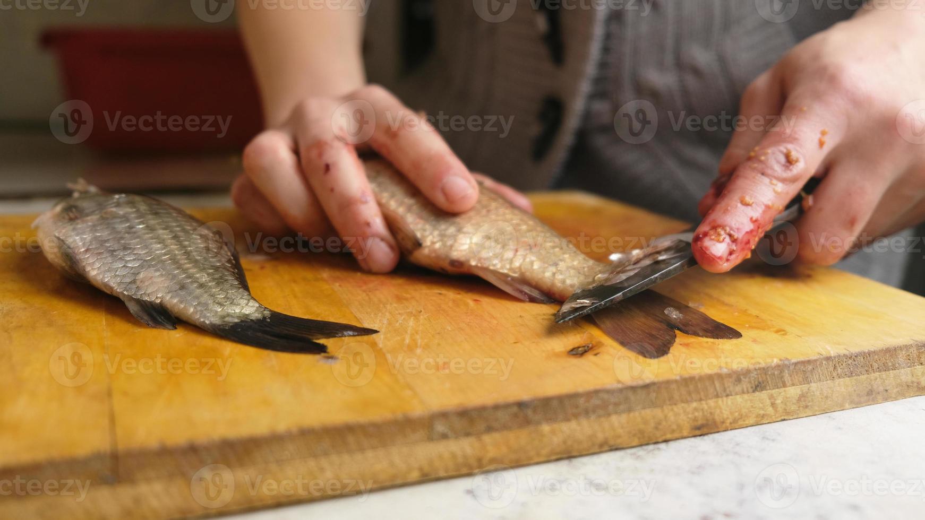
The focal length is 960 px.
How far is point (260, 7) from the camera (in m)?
0.64
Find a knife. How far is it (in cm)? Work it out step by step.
Position in the image: (651, 268)
Endpoints: (557, 312), (806, 196)
Size in the image = √((806 - 557)² + (312 - 196)²) = 275 px
Real size ≈ 12.8 cm
Depth = focal length · real size / size in the image = 960 · 12.8 / 275 = 44.7 cm
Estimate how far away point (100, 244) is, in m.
0.46
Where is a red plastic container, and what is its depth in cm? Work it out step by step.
Position in the image: (160, 87)
Endpoints: (42, 42), (260, 111)
Size in the image = √((260 - 42)² + (111 - 42)²) = 229 px
Real size ≈ 25.3 cm
Depth = focal length · real size / size in the image = 960 · 25.3 / 229 = 106.1 cm
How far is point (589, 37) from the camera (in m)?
0.65
